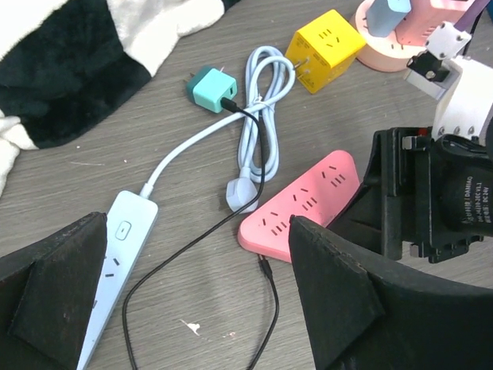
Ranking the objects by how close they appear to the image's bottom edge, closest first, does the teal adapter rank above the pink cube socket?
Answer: yes
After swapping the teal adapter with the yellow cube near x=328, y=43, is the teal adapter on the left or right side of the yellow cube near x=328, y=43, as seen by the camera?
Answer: right
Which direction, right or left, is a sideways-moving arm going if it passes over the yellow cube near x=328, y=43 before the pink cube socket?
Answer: right
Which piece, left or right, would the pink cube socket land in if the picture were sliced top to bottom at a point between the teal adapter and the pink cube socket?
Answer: right
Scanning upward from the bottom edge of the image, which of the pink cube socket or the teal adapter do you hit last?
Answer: the pink cube socket
